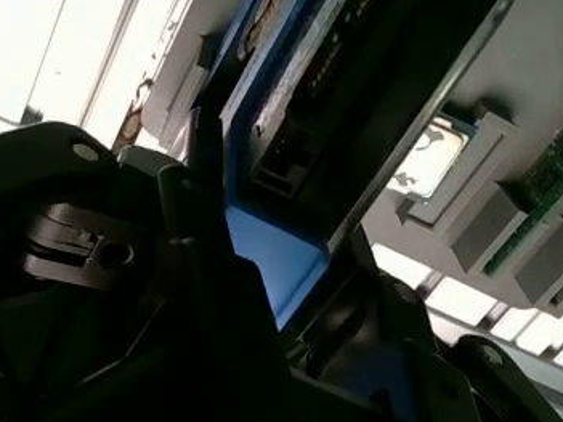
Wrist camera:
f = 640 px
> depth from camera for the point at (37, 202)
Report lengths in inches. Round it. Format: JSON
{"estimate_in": 4}
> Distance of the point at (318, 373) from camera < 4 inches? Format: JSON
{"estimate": false}
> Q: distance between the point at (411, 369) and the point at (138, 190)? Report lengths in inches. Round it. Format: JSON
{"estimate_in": 2}
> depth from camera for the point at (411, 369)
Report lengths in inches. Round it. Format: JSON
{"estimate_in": 4}
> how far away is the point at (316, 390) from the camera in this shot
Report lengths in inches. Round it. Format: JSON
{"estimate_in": 4}
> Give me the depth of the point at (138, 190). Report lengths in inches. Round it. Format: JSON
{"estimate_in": 4}
